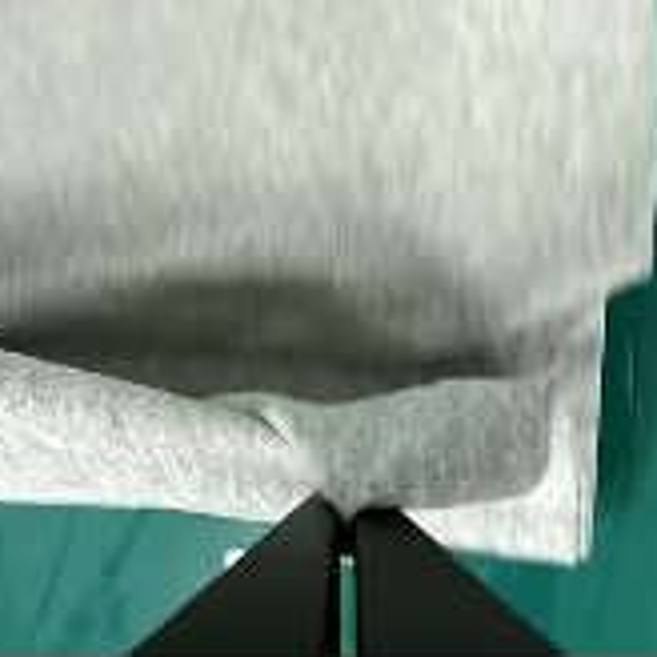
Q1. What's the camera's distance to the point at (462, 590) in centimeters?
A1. 11.8 cm

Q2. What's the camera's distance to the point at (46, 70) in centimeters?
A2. 21.0 cm

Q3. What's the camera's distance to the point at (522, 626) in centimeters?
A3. 10.8 cm

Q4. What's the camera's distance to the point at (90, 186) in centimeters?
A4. 21.6 cm

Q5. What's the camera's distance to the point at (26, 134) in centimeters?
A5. 21.5 cm

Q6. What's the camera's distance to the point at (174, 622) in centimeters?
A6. 11.0 cm

